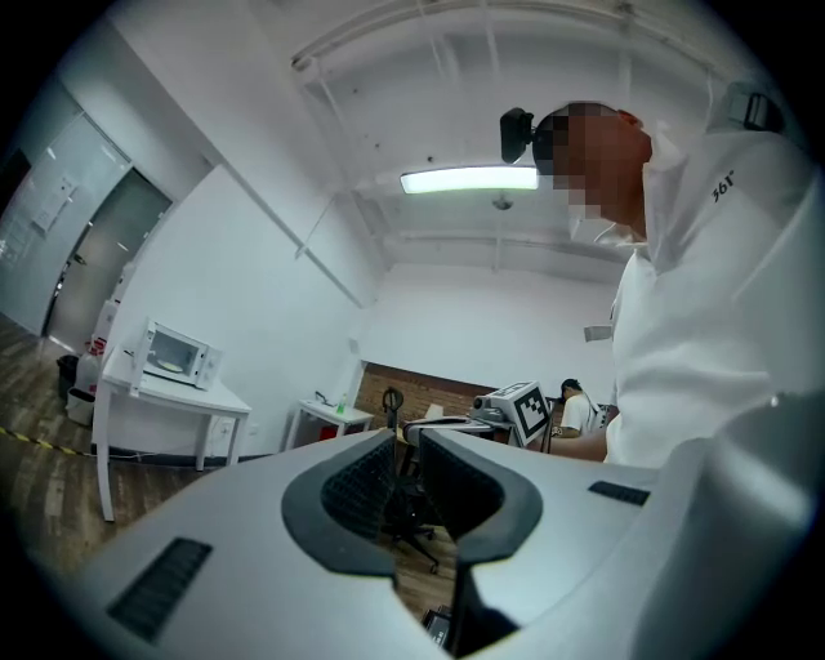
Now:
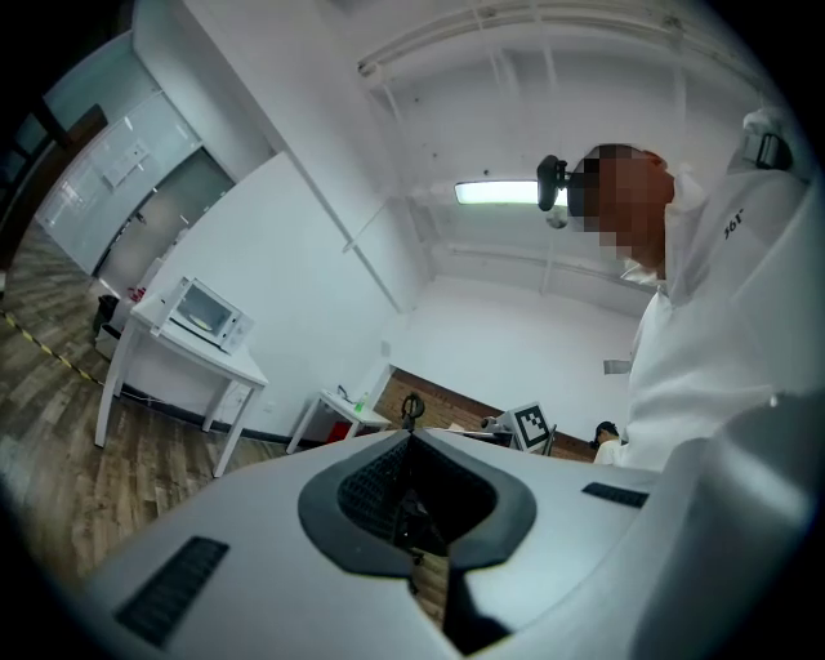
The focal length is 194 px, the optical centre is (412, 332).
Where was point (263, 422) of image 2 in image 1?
[252, 445]
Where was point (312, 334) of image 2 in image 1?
[280, 348]
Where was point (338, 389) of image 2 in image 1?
[316, 396]
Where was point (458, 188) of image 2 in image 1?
[403, 179]
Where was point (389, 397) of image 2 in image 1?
[367, 391]
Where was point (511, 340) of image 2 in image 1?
[472, 319]
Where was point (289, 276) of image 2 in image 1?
[245, 294]
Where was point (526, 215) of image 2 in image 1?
[472, 199]
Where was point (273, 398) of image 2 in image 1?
[256, 420]
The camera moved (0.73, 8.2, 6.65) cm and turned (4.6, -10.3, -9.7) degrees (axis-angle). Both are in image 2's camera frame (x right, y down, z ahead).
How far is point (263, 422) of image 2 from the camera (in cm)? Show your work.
Same point in image 1: (252, 445)
Lens distortion: too large to triangulate
Estimated depth: about 151.9 cm
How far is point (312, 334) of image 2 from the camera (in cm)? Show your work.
Same point in image 1: (280, 348)
Lens distortion: too large to triangulate
Estimated depth: about 181.2 cm
